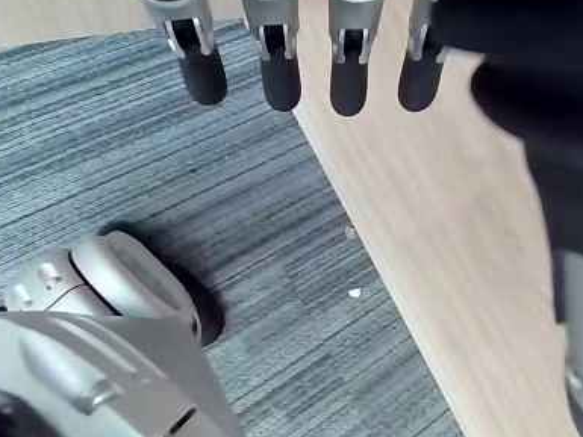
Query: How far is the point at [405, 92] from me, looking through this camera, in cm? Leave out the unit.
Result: 14.5
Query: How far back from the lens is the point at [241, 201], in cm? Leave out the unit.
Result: 60.5
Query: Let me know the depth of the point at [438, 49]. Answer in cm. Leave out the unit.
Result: 11.9
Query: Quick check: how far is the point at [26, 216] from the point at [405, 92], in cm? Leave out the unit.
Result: 53.4
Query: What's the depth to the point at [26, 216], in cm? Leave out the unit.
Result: 55.8
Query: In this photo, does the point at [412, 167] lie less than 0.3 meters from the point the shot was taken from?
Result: Nope.
